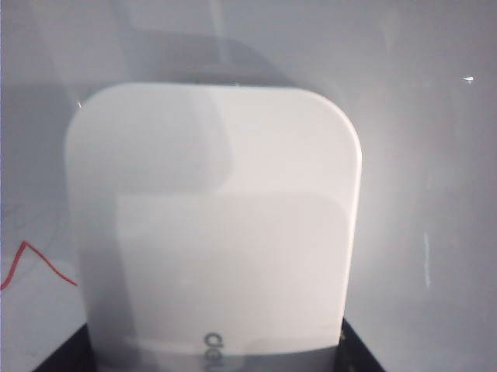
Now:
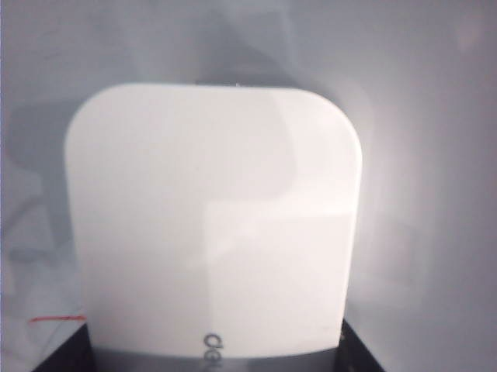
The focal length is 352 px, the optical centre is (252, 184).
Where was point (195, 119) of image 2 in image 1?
moved
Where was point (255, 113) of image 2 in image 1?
moved
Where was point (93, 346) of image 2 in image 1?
on the gripper
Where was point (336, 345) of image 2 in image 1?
moved
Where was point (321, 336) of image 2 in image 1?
moved
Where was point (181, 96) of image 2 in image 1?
moved
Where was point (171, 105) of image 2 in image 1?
moved
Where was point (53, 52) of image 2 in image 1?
out of view
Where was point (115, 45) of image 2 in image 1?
out of view
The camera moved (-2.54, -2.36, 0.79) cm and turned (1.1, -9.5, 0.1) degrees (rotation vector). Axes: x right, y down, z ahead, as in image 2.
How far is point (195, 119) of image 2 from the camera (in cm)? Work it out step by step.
In image 1: it moved, so can't triangulate
Depth ≈ 7.2 cm
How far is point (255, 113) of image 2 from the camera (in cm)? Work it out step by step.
In image 1: it moved, so can't triangulate
Depth ≈ 7.1 cm
